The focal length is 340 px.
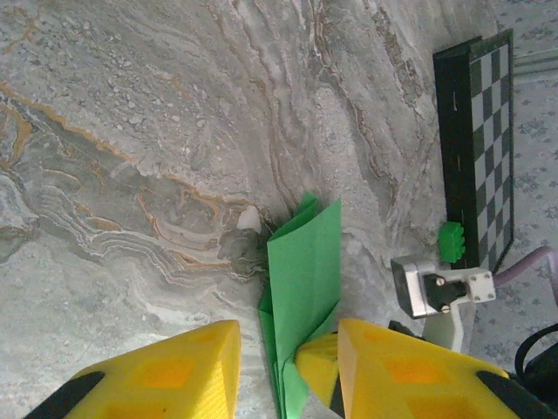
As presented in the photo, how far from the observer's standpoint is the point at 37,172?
14.9 cm

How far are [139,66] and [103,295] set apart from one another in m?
0.119

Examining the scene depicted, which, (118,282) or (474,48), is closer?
(118,282)

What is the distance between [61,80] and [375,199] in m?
0.279

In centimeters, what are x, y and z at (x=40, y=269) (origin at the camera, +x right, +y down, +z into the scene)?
(-11.0, 2.7, 15.3)

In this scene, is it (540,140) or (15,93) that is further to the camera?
(540,140)

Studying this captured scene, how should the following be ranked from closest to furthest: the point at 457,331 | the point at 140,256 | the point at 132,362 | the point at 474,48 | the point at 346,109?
the point at 132,362
the point at 140,256
the point at 457,331
the point at 346,109
the point at 474,48

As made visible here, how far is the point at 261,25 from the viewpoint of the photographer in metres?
0.228

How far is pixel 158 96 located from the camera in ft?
0.603

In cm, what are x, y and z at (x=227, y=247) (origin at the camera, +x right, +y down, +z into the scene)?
(-3.7, 2.5, 22.5)

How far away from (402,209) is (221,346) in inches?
13.90

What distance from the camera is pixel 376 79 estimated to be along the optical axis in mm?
329

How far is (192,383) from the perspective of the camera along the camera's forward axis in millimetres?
61

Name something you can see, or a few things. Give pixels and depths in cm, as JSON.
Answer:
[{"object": "folded paper", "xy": [302, 271], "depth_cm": 25.9}]

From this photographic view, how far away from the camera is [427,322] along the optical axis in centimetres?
24.9

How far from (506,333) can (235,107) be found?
70.4cm

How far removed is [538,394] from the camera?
21.4 cm

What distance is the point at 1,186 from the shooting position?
141 mm
